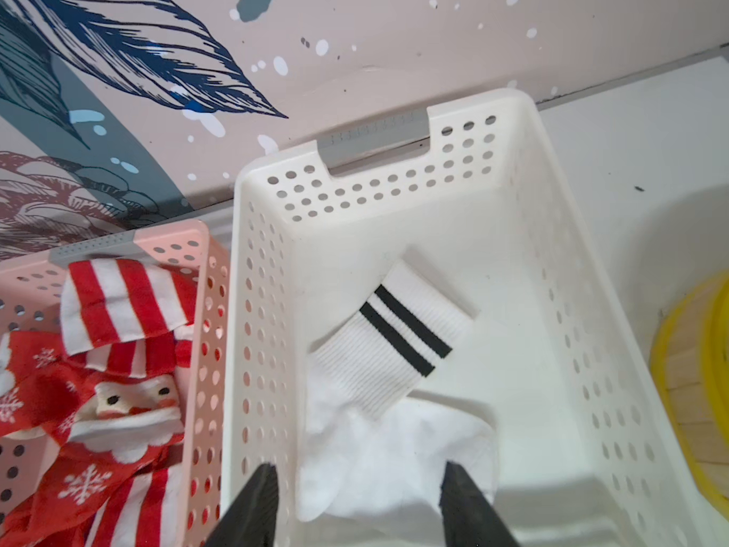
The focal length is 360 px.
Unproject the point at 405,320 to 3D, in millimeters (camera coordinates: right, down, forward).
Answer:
(31, 33, 274)

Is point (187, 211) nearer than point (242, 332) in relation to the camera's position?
No

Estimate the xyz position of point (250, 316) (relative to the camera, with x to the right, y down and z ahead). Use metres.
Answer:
(-0.075, 0.026, 0.232)

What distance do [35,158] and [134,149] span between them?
93mm

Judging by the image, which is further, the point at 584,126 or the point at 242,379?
the point at 584,126

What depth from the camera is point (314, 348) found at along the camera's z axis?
0.937ft

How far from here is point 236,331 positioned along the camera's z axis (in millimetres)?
216

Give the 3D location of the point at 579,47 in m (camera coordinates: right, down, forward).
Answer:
(0.195, -0.192, 0.333)

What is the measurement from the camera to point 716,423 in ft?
0.569

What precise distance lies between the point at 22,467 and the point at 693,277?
0.525 m

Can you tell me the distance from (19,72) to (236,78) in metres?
0.166

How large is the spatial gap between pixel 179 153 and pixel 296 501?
31.7cm

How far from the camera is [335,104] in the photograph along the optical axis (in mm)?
344

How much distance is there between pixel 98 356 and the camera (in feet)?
0.821

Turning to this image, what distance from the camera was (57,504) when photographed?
0.212m

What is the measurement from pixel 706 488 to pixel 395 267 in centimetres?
21.7

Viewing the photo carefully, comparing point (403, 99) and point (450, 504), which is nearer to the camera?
point (450, 504)

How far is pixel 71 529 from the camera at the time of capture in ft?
0.788

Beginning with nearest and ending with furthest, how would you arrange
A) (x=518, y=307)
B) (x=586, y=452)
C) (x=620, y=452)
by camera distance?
(x=620, y=452), (x=586, y=452), (x=518, y=307)

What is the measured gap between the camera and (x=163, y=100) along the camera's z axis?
31.6 centimetres

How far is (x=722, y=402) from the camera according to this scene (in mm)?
170

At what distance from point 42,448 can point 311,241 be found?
0.939 ft

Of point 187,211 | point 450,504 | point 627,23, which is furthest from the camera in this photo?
point 187,211
